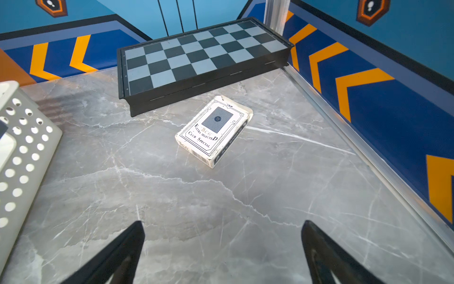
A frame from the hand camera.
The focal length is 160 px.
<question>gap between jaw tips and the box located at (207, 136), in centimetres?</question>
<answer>13.3 cm</answer>
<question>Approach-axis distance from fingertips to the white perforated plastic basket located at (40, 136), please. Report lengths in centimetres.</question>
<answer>12.4 cm</answer>
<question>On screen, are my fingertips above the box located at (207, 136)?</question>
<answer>no</answer>
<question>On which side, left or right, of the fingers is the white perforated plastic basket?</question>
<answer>left</answer>
